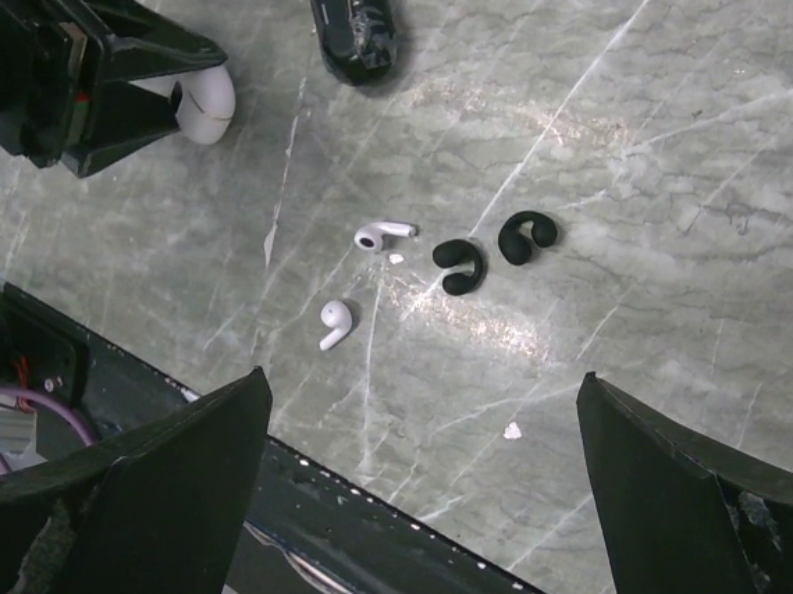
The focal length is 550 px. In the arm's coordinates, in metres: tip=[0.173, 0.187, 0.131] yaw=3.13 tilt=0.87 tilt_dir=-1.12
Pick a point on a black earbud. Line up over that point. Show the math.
Black earbud: at (516, 246)
Where the gripper would land: (553, 331)
Offset right in the picture ≈ -0.014 m
Offset up in the picture ≈ 0.040 m
Picture right, in the arm's axes = (cos(yaw), sin(yaw)) = (cos(3.13), sin(3.13)) = (-1.000, 0.012)
Picture up, in the arm's axes = (-sin(yaw), cos(yaw)) = (-0.012, -1.000)
Move = offset right × picture right + offset up × picture up = -0.014 × (-1.000, 0.012) + 0.040 × (-0.012, -1.000) = (0.014, -0.040) m
New position = tip + move = (0.173, 0.187) + (0.014, -0.040) = (0.187, 0.147) m
Distance to move = √(0.014² + (-0.040)²) = 0.042 m
Lined up to begin with (within 0.02 m)? 0.042 ≥ 0.02, so no
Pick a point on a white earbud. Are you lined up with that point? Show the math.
White earbud: at (337, 316)
Where the gripper would land: (553, 331)
Offset right in the picture ≈ -0.115 m
Offset up in the picture ≈ 0.003 m
Picture right, in the arm's axes = (cos(yaw), sin(yaw)) = (cos(3.13), sin(3.13)) = (-1.000, 0.012)
Picture up, in the arm's axes = (-sin(yaw), cos(yaw)) = (-0.012, -1.000)
Move = offset right × picture right + offset up × picture up = -0.115 × (-1.000, 0.012) + 0.003 × (-0.012, -1.000) = (0.115, -0.004) m
New position = tip + move = (0.173, 0.187) + (0.115, -0.004) = (0.288, 0.183) m
Distance to move = √(0.115² + (-0.004)²) = 0.115 m
Lined up (within 0.02 m)? 0.115 ≥ 0.02, so no
